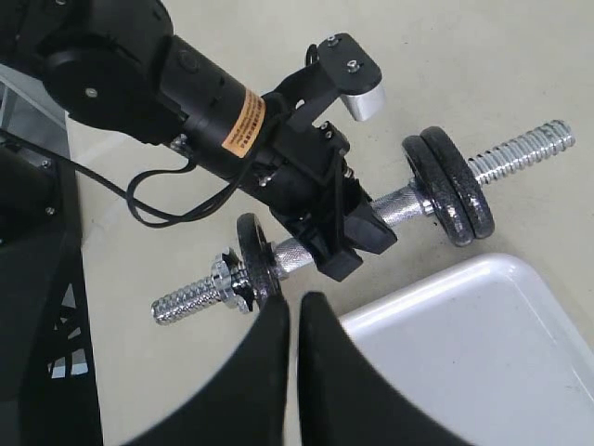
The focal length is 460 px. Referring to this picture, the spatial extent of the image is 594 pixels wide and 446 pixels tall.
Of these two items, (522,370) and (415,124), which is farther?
(415,124)

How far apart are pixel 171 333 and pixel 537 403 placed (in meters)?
0.306

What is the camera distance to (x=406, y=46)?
51.1cm

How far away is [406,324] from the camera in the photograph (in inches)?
14.54

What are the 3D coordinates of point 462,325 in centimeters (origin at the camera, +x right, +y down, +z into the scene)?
(12.9, 9.4, 35.6)

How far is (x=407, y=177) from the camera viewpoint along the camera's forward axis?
0.432m

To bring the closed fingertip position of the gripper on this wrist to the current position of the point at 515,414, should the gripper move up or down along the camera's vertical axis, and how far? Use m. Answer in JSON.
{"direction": "down", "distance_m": 0.113}

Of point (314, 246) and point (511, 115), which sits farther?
point (511, 115)

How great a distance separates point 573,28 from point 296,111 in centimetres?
34.8

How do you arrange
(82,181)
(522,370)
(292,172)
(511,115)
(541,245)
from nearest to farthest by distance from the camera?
(292,172)
(522,370)
(541,245)
(511,115)
(82,181)

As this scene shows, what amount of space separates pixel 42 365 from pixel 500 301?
1.437 ft

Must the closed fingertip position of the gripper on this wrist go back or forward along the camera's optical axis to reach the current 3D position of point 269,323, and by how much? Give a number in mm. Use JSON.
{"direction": "back", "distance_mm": 22}

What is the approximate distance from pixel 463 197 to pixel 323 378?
0.223 metres

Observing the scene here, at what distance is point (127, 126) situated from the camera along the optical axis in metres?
0.251

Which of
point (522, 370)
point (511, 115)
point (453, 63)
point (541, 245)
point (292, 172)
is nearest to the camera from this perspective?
point (292, 172)

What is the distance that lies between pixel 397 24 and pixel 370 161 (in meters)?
0.187

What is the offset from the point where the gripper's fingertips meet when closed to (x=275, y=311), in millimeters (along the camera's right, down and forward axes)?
(-4, -7, -17)

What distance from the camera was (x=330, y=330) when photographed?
0.314ft

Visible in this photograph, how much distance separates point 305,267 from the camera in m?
0.421

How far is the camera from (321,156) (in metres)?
0.290

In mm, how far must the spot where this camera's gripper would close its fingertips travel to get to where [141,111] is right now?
168

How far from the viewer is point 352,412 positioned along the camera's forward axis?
67 millimetres

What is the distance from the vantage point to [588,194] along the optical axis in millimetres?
372

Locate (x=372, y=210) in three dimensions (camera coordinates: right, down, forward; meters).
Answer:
(0.051, 0.004, 0.302)

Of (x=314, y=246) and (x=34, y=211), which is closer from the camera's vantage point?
(x=314, y=246)

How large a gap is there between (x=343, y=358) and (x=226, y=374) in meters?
0.021

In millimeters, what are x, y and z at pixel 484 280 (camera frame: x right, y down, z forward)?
(149, 61, 366)
